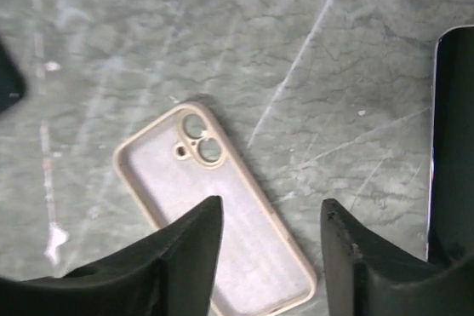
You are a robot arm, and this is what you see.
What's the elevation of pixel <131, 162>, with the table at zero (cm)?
0.0
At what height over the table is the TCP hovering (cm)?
8.7
